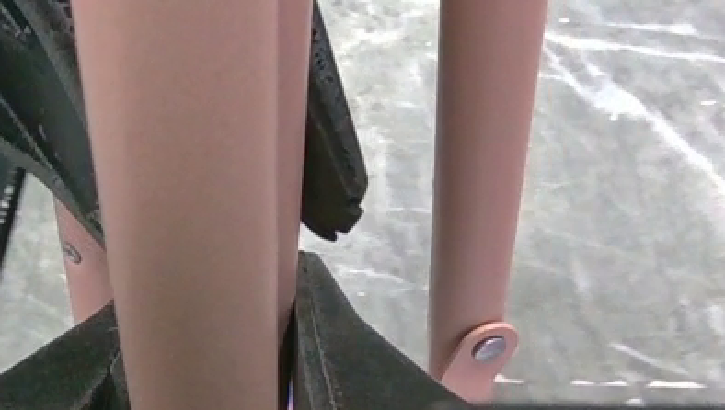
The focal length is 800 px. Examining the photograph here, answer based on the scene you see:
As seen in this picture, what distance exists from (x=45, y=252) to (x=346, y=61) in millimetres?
159

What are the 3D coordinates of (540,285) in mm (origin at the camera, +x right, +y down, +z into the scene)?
(64, 29, 304)

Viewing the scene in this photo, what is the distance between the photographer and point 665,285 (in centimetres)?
29.8

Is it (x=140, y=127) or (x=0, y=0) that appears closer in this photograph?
(x=140, y=127)

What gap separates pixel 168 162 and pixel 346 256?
260 mm

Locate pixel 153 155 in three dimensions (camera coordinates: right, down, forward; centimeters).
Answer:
(-1.6, -0.4, 6.1)

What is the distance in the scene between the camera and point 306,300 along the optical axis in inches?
4.45

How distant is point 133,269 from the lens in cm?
6.8

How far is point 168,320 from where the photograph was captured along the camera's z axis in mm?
70

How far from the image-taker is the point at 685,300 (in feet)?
0.968

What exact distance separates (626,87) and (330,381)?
0.281 metres

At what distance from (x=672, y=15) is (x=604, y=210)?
0.315ft

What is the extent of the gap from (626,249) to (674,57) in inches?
3.47

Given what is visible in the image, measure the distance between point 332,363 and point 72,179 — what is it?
43mm

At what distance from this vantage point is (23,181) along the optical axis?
35.8cm

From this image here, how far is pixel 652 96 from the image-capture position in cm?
33.2

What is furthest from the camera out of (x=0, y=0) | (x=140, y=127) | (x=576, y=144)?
(x=576, y=144)

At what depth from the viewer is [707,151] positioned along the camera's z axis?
0.318 m

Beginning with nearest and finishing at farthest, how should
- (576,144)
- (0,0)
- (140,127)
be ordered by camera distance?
(140,127)
(0,0)
(576,144)

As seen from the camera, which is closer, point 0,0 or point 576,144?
point 0,0

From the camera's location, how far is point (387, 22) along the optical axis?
1.206 feet

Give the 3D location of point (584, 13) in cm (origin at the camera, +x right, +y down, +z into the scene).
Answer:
(9.4, -8.3, 35.4)
